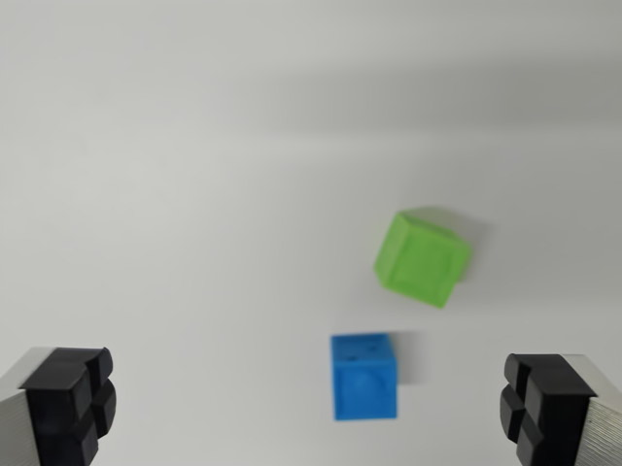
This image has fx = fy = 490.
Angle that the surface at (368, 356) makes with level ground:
86 degrees
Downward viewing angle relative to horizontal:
78 degrees
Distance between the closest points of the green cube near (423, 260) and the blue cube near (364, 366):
53mm
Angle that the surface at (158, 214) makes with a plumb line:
90 degrees
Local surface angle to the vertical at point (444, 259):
88 degrees
